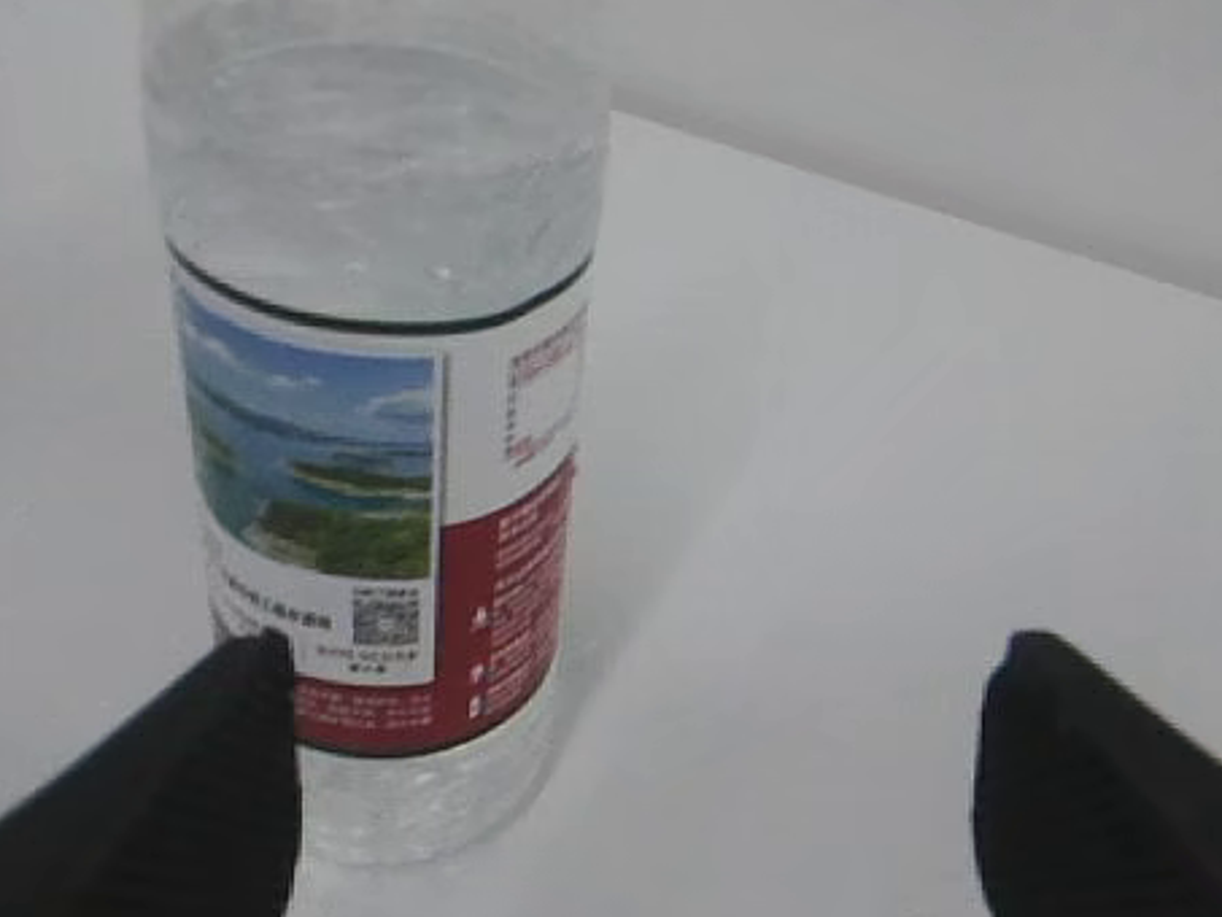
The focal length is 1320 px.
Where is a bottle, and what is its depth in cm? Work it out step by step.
Pixel: (379, 93)
Endpoints: (179, 335), (584, 335)
Size in pixels = 584 − 179 = 405 px
Actual size ≈ 5.7 cm
Distance from the camera = focal length × actual size / size in pixels = 1320 × 5.7 / 405 = 18.6 cm
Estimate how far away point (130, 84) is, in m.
0.496
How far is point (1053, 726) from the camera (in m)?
0.100
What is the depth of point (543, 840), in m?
0.253
